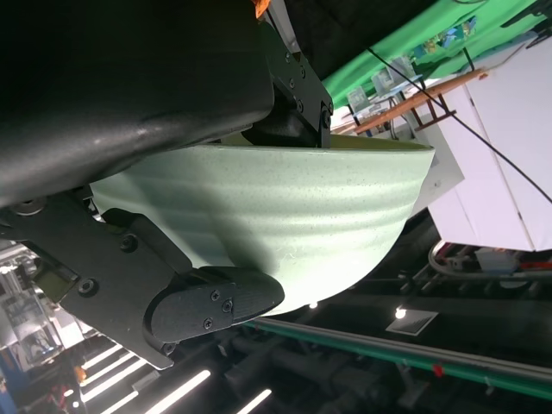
### Which is nearer in depth, the point at (536, 365) or the point at (523, 203)?
Closer: the point at (523, 203)

### In this picture, how far from the camera is the point at (511, 145)?
It's about 1.65 m away.

### Let me know the depth of the point at (485, 286).
I'd say 4.25 m.

### For the point at (284, 322) and the point at (311, 395), which is farther from the camera?
The point at (284, 322) is more distant.

### need distance the point at (536, 365) to the point at (440, 295)
About 1.76 m apart.

### What is the Euclidean distance between the point at (311, 395) and the point at (523, 203)?
It comes to 3.15 m.

